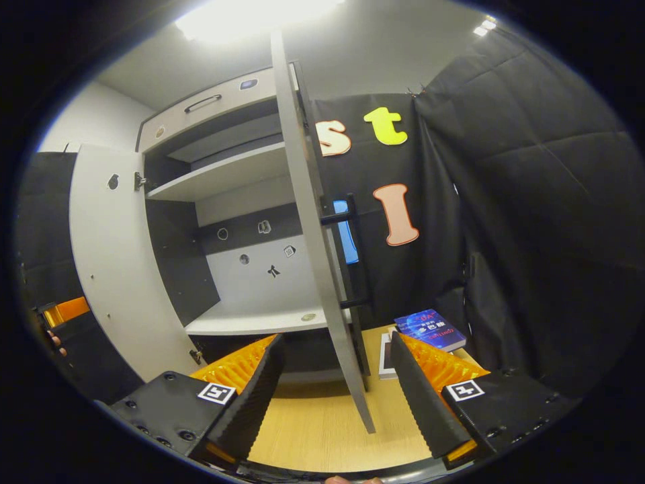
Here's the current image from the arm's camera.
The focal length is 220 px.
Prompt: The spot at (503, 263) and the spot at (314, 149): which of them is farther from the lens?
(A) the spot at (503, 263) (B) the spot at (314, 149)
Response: A

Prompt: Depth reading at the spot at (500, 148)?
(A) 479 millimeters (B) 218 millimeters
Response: A

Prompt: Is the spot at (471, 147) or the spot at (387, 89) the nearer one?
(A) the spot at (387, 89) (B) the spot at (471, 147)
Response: B

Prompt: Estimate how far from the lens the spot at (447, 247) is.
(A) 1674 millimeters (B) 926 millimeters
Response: B

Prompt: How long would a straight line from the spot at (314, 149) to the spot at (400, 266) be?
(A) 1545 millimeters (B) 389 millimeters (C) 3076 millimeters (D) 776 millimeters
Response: D

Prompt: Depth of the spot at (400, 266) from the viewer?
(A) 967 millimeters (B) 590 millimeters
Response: A

